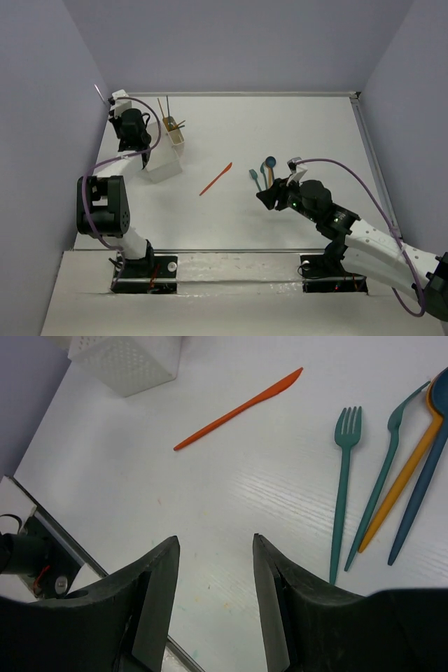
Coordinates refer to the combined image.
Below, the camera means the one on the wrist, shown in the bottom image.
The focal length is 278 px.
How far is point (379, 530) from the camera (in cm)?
23.7
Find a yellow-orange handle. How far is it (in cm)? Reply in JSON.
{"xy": [402, 486], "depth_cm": 23.2}
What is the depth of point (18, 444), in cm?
61.9
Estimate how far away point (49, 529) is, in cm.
48.1
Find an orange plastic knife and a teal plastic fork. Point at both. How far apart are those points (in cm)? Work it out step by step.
Orange plastic knife: at (238, 408), depth ≈ 34.1 cm
Teal plastic fork: at (343, 491), depth ≈ 25.5 cm
Offset across the image ≈ 14.2 cm
Depth offset = 34.1 - 25.5 = 8.6 cm
Total distance = √(offset across the image² + depth offset²) = √(14.2² + 8.6²) = 16.6 cm
